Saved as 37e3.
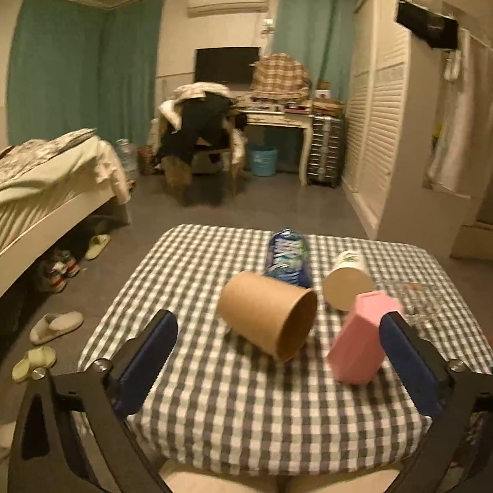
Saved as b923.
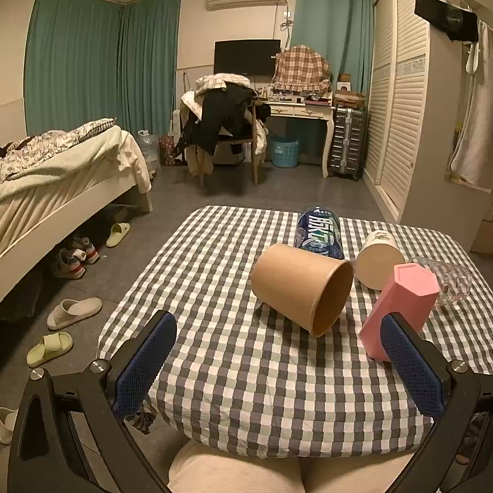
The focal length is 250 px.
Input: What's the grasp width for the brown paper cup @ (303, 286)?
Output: Approximately 7.1 cm
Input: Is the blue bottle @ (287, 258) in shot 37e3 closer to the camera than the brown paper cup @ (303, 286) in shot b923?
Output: No
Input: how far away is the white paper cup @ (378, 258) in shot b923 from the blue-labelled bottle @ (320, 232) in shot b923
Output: Approximately 8.6 cm
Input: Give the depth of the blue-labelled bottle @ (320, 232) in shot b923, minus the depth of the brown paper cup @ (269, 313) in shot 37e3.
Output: 9.8 cm
